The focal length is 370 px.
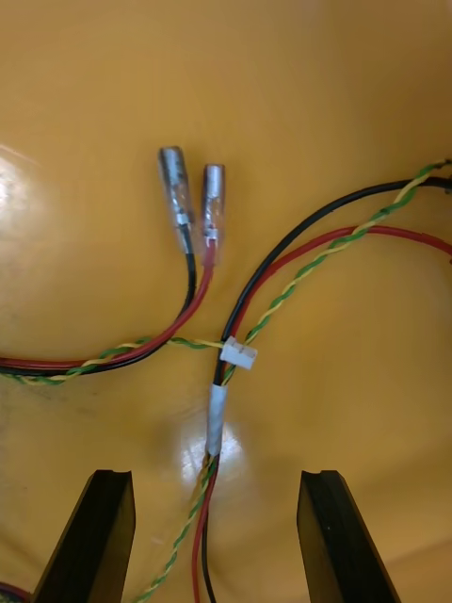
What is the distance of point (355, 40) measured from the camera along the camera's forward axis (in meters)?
0.075

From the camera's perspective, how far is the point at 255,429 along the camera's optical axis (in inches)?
4.39

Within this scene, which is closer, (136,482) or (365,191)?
(365,191)

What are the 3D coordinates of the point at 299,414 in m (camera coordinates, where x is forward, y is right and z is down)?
(0.110, 0.024, 0.033)

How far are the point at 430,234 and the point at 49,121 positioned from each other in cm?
9.2

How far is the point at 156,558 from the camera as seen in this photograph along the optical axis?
0.132 meters

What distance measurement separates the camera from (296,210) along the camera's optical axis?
0.288 feet

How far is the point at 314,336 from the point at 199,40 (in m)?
0.074

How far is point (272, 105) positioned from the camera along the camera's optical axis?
0.261ft

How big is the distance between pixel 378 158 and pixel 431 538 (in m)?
0.130

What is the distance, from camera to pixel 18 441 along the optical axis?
0.112 m

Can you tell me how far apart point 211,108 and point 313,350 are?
65 mm

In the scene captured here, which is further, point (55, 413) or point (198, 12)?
point (55, 413)

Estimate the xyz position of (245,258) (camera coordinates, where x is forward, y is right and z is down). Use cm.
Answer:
(9.2, 0.7, -1.1)

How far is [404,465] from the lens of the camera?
117mm

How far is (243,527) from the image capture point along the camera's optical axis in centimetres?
12.7

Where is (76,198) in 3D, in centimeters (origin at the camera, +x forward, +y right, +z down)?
(8.6, -3.3, -2.4)

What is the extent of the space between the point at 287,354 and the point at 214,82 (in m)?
0.069

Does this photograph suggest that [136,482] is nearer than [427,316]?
No

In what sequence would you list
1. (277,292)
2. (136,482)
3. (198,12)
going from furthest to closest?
(136,482) → (277,292) → (198,12)

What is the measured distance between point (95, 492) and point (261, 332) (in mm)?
61

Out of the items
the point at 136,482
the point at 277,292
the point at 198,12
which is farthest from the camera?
the point at 136,482

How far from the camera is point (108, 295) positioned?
0.095 metres
